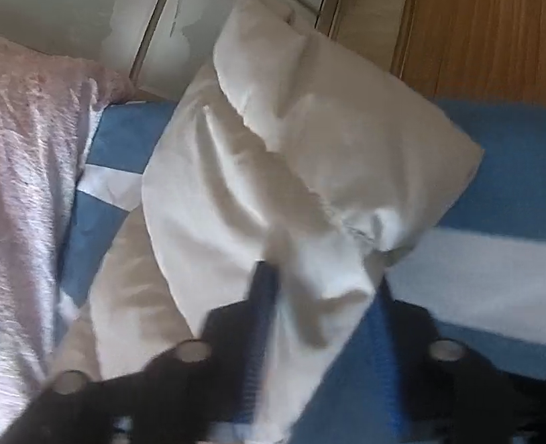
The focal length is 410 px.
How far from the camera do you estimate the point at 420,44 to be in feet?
2.841

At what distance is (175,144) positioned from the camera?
0.452ft

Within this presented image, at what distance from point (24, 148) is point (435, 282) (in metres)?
0.384

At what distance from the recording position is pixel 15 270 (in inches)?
13.82

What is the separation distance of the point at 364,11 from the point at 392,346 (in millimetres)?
1121

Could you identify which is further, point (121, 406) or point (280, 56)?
point (280, 56)

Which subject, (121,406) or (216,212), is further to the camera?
(216,212)

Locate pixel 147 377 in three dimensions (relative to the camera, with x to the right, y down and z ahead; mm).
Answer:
(-26, 32, 76)

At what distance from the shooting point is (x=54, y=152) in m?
0.359

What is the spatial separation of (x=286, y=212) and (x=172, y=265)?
0.057 m

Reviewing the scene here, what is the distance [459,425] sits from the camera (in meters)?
0.058

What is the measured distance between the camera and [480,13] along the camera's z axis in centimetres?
75.2

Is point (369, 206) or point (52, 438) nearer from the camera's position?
point (52, 438)

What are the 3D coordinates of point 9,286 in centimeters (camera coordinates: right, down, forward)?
(-26.5, 7.1, 34.7)

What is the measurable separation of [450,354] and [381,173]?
0.044 m

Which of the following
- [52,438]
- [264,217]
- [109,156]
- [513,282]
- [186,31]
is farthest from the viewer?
[186,31]

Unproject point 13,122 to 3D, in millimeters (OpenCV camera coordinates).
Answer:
(-259, -88, 338)

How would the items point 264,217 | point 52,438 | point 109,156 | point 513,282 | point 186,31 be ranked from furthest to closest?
1. point 186,31
2. point 109,156
3. point 264,217
4. point 513,282
5. point 52,438

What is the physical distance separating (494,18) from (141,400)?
0.958 m

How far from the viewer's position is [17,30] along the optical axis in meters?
0.679

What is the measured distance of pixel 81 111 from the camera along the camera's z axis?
1.204 ft

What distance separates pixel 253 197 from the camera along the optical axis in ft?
0.365

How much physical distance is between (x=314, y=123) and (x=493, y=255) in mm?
57
